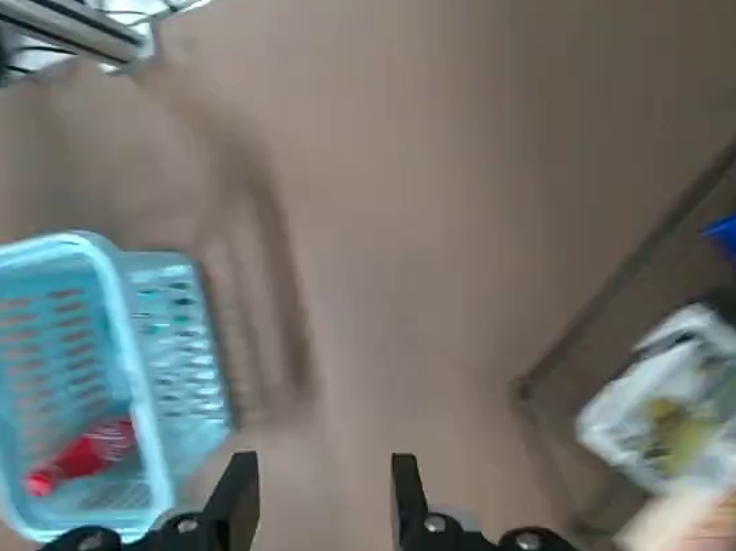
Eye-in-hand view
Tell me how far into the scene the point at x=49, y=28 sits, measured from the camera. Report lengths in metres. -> 0.494 metres
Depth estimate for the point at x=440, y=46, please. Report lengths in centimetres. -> 54.5 centimetres
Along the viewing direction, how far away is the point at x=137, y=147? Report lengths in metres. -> 0.659 metres
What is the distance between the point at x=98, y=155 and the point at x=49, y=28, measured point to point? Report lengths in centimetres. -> 20.5 centimetres
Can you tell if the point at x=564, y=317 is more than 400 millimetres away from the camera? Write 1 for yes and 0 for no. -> 1
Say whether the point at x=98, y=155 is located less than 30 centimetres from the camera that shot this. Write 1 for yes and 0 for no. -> 0
